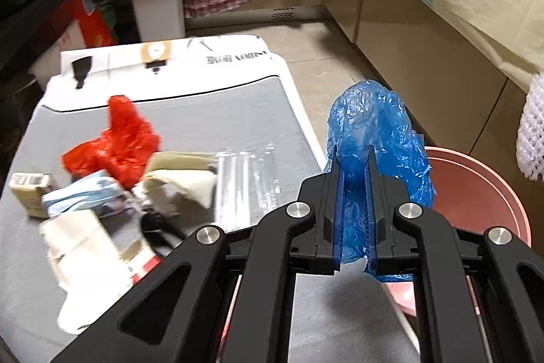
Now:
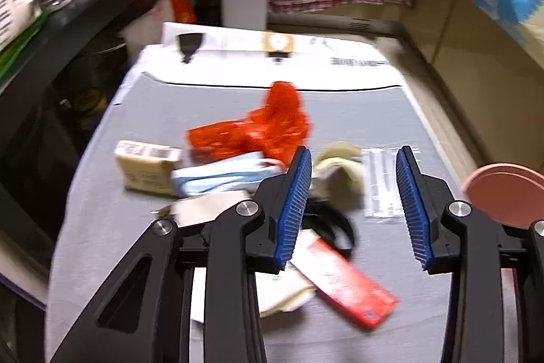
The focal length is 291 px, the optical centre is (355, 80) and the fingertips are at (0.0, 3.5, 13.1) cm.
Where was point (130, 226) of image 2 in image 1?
[33, 250]
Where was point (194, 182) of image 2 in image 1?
[55, 205]
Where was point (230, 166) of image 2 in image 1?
[79, 187]
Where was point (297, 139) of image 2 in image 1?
[139, 152]
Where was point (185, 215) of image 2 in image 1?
[48, 235]
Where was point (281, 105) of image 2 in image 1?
[116, 120]
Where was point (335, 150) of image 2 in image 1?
[163, 161]
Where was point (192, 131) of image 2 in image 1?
[64, 156]
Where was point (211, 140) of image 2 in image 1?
[80, 163]
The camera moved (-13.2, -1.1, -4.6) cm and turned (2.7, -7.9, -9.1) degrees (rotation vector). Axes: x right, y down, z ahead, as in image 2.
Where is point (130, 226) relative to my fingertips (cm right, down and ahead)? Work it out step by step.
Match in image 1: (33, 250)
Lens distortion: too large to triangulate
Depth by eye ≈ 19.4 cm
Right of the camera ≈ -22.1 cm
Down from the camera ≈ 14.3 cm
From the fingertips = (right, down, depth) − fingertips = (-22.1, 14.3, 19.4) − (0.0, 3.5, 13.1) = (-22.1, 10.8, 6.3) cm
Between the fingers? no
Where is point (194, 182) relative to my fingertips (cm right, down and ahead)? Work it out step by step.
Match in image 1: (55, 205)
Lens distortion: too large to triangulate
Depth by eye ≈ 21.4 cm
Right of the camera ≈ -14.0 cm
Down from the camera ≈ 8.8 cm
From the fingertips = (right, down, depth) − fingertips = (-14.0, 8.8, 21.4) − (0.0, 3.5, 13.1) = (-14.0, 5.3, 8.3) cm
Between the fingers? no
